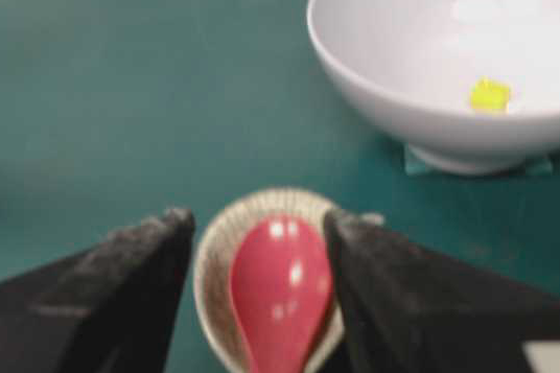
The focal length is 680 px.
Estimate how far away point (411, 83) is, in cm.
33.6
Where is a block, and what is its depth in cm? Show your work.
Pixel: (490, 94)
Opposite edges: (470, 92), (509, 99)
Span in pixels = √((509 - 470)² + (99 - 92)²) = 40 px
Physical span ≈ 1.8 cm
Distance = focal length · physical span / span in pixels = 680 · 1.8 / 40 = 30.6 cm
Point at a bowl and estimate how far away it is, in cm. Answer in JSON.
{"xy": [358, 57], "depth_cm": 32.4}
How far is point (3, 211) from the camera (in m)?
0.32
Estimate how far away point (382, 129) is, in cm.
27.8
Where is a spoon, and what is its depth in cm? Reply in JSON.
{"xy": [279, 297], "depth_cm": 24.0}
